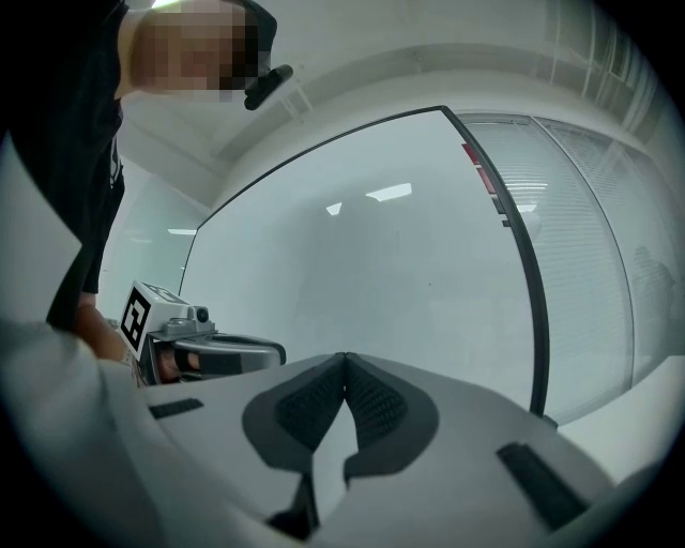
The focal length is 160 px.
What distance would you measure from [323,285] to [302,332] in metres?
0.082

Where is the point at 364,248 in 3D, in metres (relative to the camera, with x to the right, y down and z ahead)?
(0.030, -0.035, 0.232)

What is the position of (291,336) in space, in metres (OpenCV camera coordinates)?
(-0.086, 0.105, 0.249)

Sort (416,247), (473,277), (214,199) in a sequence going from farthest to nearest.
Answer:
(214,199) > (416,247) > (473,277)

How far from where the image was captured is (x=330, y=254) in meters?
0.257

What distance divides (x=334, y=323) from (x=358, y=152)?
34.3 cm

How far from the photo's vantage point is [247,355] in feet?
0.391

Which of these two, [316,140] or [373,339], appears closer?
[373,339]

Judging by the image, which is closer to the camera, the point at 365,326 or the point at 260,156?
the point at 365,326

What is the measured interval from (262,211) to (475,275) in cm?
47.8

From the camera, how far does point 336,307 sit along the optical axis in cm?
22.7

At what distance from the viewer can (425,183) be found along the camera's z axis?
0.213 metres

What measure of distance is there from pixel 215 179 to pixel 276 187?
2.564 m

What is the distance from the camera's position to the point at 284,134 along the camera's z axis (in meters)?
1.456

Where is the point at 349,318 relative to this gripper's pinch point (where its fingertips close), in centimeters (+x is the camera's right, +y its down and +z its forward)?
(1.5, 0.9, 10.8)

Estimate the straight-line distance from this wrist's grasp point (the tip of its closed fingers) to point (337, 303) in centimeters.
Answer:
12.2

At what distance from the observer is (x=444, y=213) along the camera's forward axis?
190 mm

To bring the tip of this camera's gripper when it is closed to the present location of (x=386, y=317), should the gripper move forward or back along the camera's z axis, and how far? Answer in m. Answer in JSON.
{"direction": "forward", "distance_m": 0.086}

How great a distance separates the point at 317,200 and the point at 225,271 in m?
0.341

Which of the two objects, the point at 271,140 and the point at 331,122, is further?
the point at 271,140

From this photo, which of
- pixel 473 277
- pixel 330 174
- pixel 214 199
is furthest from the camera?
pixel 214 199

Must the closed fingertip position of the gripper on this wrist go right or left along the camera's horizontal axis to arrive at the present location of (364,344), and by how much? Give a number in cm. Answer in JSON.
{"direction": "right", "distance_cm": 3.3}

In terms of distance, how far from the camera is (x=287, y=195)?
0.365m

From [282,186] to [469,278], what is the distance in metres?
0.458

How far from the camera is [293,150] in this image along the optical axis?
1.184 m

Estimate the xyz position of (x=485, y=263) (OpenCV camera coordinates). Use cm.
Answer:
(16.5, -1.1, 15.3)

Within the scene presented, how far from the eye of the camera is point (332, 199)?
29.1 centimetres
